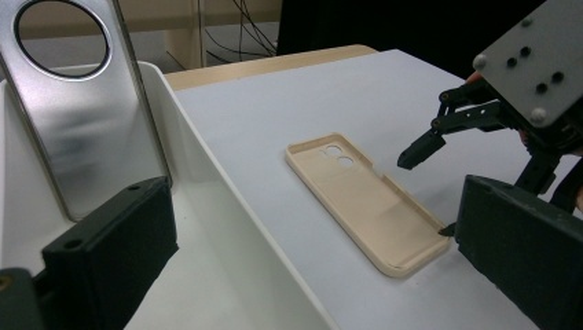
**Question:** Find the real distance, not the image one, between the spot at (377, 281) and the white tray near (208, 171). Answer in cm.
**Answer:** around 15.0 centimetres

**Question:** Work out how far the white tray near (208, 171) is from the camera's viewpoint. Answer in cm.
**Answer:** around 17.4 centimetres

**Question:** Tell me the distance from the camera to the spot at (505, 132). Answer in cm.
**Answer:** around 43.3 centimetres

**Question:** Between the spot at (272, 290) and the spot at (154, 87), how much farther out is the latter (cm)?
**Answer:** around 10.2 centimetres

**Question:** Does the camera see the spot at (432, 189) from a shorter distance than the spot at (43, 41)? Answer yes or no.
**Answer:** yes

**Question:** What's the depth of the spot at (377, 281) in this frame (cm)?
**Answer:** around 22.5 centimetres

